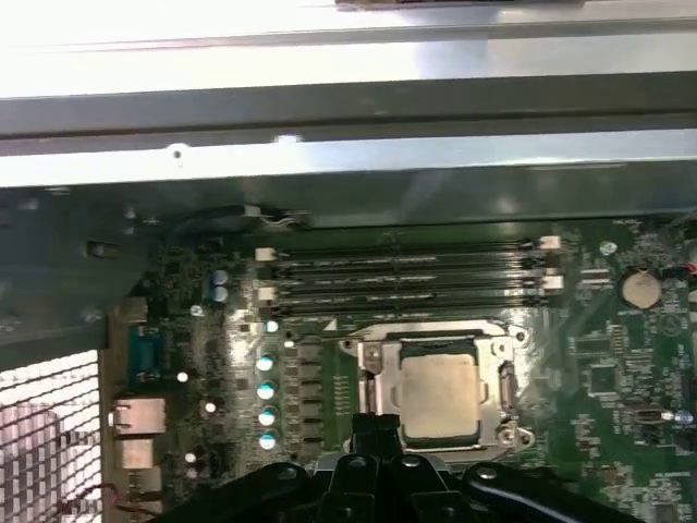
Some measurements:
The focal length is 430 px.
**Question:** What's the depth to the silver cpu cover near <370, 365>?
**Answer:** 9.1 inches

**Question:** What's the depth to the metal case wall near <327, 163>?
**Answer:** 3.5 inches

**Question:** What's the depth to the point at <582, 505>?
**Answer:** 3.7 inches

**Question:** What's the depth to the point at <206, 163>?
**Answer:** 3.5 inches

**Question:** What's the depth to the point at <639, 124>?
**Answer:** 3.5 inches

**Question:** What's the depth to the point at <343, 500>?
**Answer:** 3.7 inches

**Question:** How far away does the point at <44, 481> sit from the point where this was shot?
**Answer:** 6.3 inches

